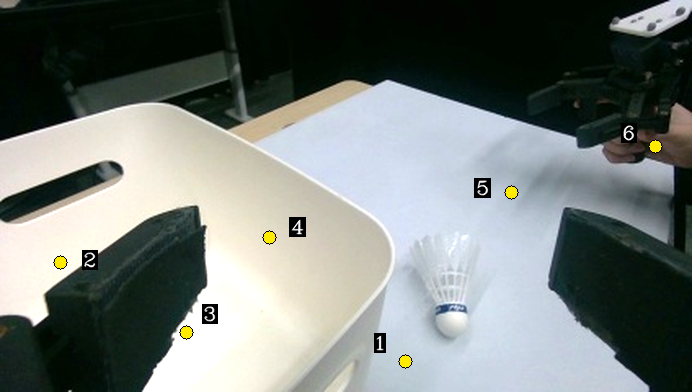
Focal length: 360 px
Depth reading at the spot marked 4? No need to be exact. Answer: Around 275 mm
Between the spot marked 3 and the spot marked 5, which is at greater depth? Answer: The spot marked 5
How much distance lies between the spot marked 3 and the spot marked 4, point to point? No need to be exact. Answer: Around 105 mm
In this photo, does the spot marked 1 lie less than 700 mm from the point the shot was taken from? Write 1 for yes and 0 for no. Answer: 1
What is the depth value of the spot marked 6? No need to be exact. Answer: Around 397 mm
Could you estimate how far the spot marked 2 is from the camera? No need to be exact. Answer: Around 283 mm
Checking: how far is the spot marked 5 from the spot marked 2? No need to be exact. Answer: Around 479 mm
